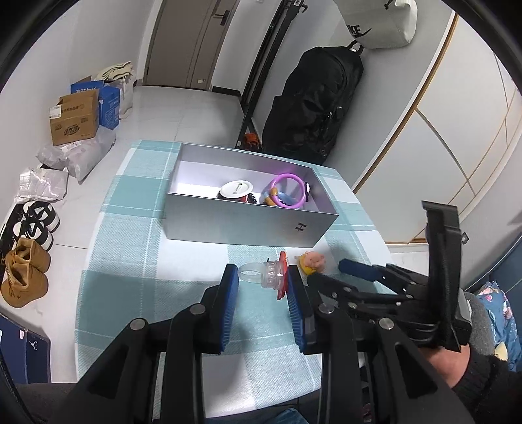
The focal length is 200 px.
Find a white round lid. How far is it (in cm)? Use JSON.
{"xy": [236, 189], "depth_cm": 25.1}
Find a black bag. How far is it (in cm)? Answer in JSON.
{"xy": [305, 118], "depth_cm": 48.9}
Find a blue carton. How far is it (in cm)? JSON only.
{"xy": [104, 112], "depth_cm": 75.4}
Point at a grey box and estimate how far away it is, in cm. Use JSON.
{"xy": [194, 215], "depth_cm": 17.6}
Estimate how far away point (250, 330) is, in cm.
16.1
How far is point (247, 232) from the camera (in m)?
0.207
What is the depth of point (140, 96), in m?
1.418
